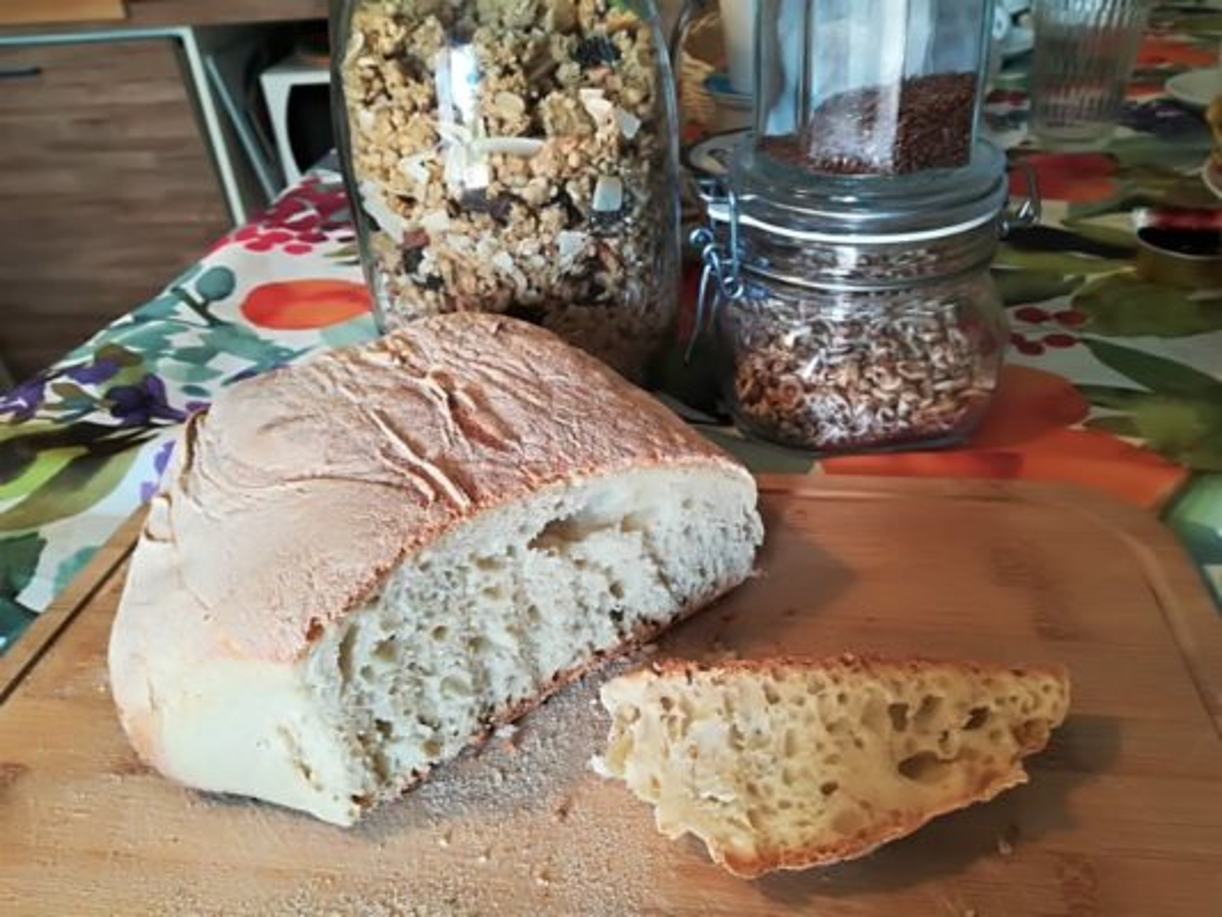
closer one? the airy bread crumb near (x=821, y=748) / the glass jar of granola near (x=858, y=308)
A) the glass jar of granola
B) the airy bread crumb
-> B)
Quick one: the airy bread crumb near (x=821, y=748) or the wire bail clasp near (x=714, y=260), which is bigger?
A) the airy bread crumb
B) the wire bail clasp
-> A)
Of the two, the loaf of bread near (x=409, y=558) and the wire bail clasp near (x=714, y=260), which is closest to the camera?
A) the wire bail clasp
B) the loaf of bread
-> B)
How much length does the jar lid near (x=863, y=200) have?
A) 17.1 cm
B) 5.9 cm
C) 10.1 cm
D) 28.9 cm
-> C)
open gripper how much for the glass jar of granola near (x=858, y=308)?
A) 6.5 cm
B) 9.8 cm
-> B)
